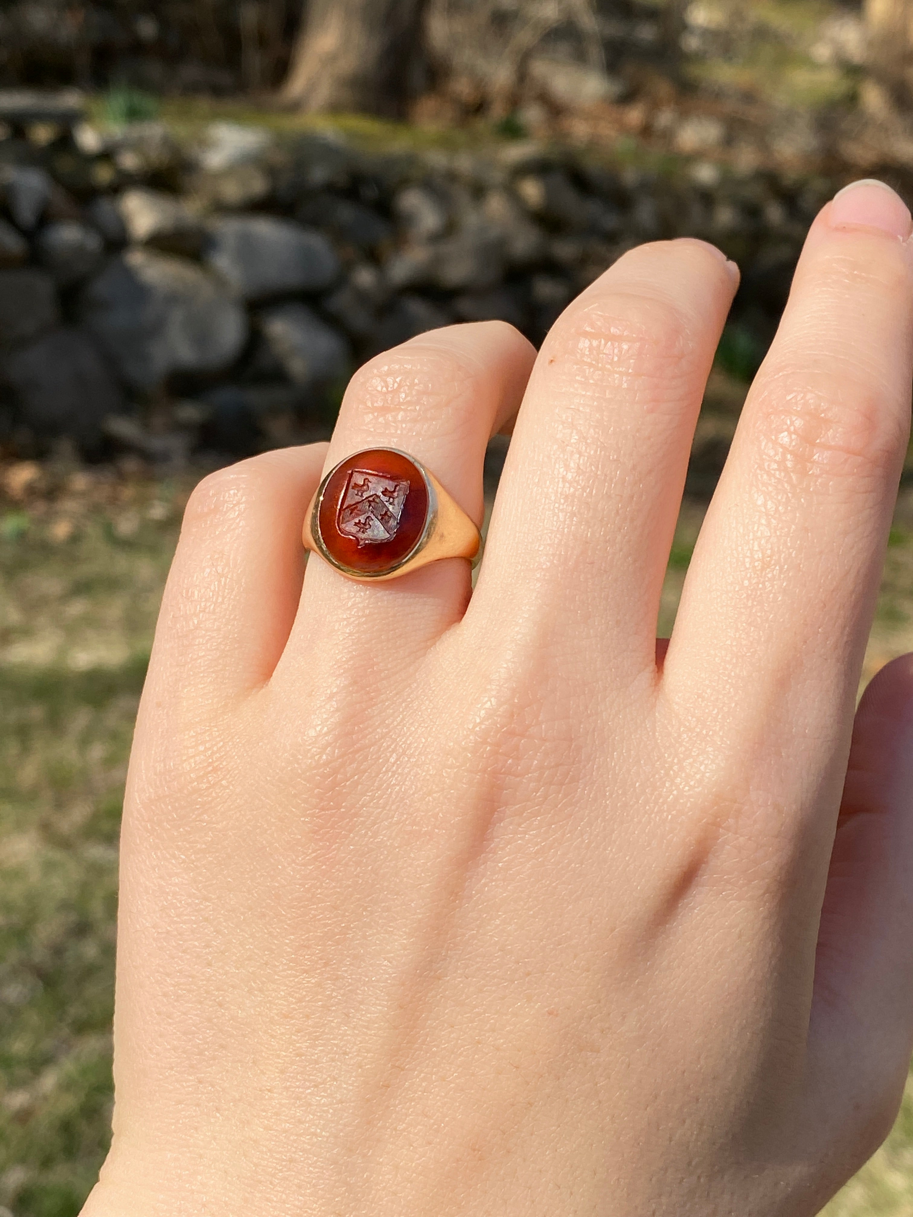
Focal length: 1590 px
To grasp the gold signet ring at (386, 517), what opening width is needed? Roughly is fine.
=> 2 cm
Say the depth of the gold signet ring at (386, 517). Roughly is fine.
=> 19 cm
